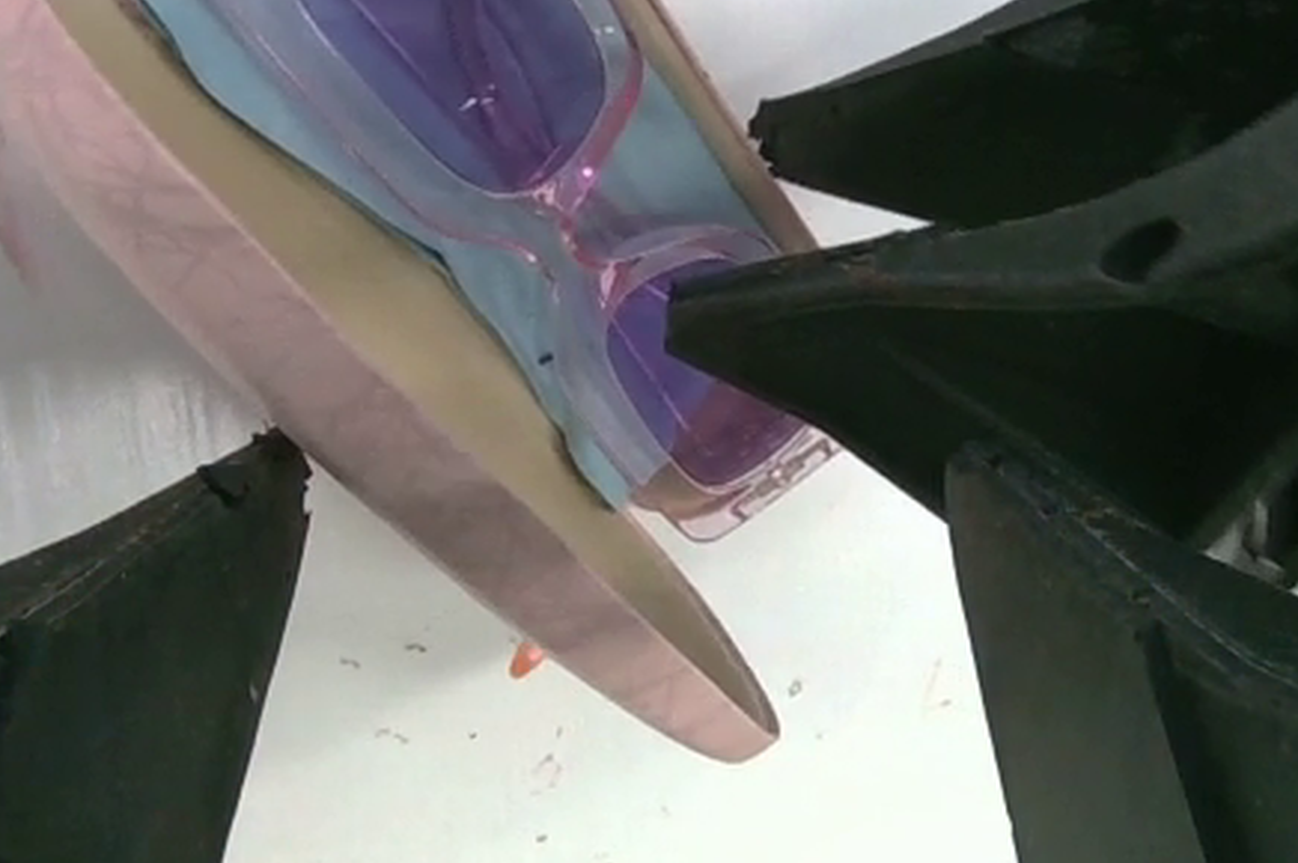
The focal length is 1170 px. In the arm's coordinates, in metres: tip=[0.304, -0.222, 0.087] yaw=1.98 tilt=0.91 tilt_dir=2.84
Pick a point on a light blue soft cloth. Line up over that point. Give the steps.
Light blue soft cloth: at (662, 174)
Spot straight below the gripper: (518, 420)
Gap right in the image ≈ 0.040 m
Gap up in the image ≈ 0.031 m
Image right, in the arm's axes = (cos(yaw), sin(yaw)) = (cos(1.98), sin(1.98)) = (-0.398, 0.917)
Image up, in the arm's axes = (-sin(yaw), cos(yaw)) = (-0.917, -0.398)
Move = gap right × image right + gap up × image up = 0.040 × (-0.398, 0.917) + 0.031 × (-0.917, -0.398) = (-0.044, 0.024) m
Target = tip + move = (0.304, -0.222) + (-0.044, 0.024) = (0.260, -0.198) m
Distance to move = √((-0.044)² + 0.024²) = 0.050 m
Already lined up (within 0.02 m)? 0.050 ≥ 0.02, so no
